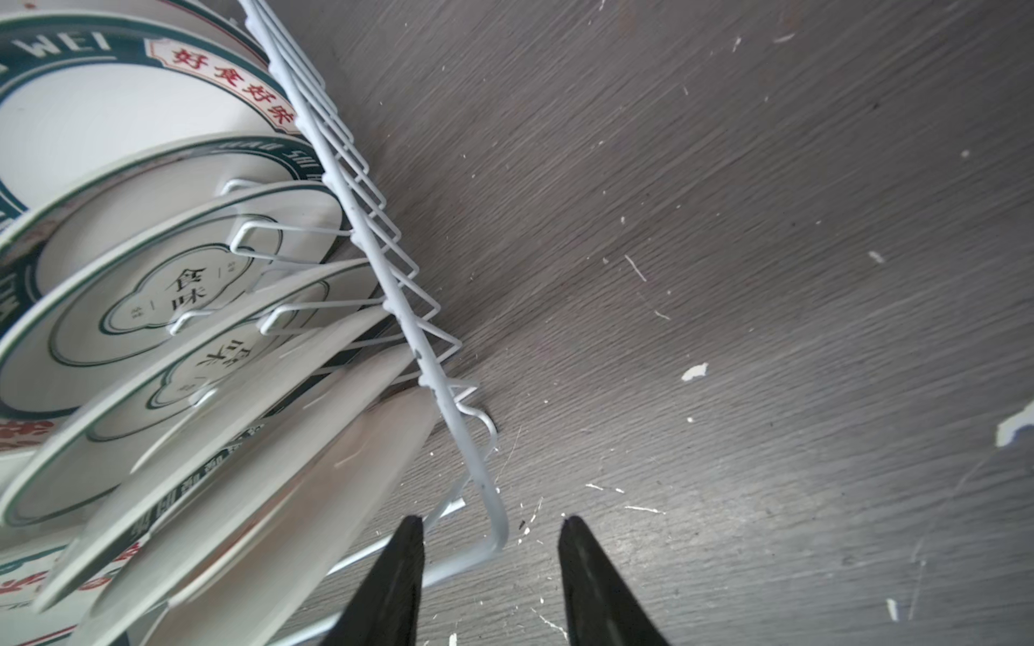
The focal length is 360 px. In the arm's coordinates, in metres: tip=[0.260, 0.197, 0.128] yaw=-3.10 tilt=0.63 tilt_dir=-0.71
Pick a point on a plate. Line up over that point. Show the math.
Plate: pixel (113, 86)
Where the gripper would land: (601, 418)
Error right in the picture ≈ -0.173 m
Error up in the picture ≈ 0.142 m
Picture right, in the arm's axes = (cos(yaw), sin(yaw)) = (cos(-3.10), sin(-3.10)) = (-0.999, -0.042)
Picture up, in the arm's axes = (-sin(yaw), cos(yaw)) = (0.042, -0.999)
Move = error right × picture right + error up × picture up = -0.173 × (-0.999, -0.042) + 0.142 × (0.042, -0.999) = (0.179, -0.135) m
Goal = tip + move = (0.260, 0.197) + (0.179, -0.135) = (0.439, 0.062) m
Length of the move = √(0.179² + (-0.135)²) = 0.224 m
Already lined up (within 0.02 m)? 0.224 ≥ 0.02, so no
